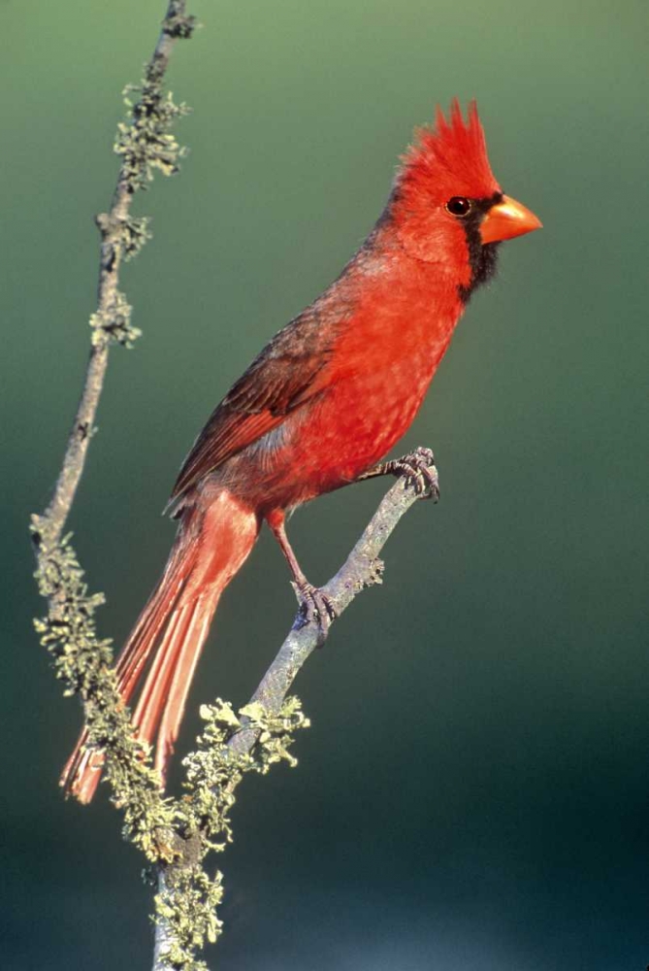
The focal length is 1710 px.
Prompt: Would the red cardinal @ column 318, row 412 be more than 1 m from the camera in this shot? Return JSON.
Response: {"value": false}

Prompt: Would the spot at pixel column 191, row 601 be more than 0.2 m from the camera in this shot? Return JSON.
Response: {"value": true}

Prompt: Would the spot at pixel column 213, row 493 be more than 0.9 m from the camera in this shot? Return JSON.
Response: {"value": false}

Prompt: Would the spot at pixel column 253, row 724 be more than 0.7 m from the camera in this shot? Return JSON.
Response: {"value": false}

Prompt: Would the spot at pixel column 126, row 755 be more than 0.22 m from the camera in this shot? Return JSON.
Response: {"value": true}

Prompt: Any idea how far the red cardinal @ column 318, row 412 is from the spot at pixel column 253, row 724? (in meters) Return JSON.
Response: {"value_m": 0.107}

